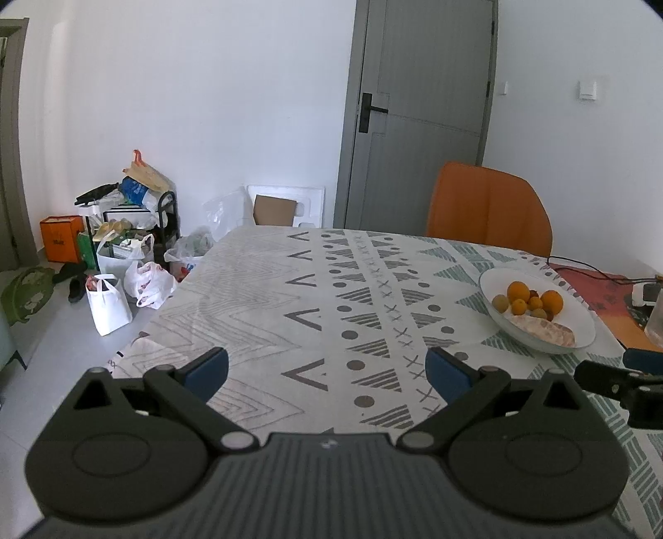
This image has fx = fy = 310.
Question: Depth reading at point 208,37 in metres? Roughly is fine. Number only.
Answer: 1.3

Question: distance from camera to point 356,261 in metres? Roughly is fine. Number only.
Answer: 0.5

Question: depth check: point 403,61 beyond point 573,387? Answer yes or no.
Answer: yes

Question: the depth at point 277,294 in metres? Roughly is fine. Number only.
Answer: 0.4

Question: At what distance from the camera does point 376,170 appear in metres? Roughly is fine. Number only.
Answer: 1.7

Question: How distant is point 403,61 from point 573,387 in metres? Roughly is fine. Number only.
Answer: 1.9

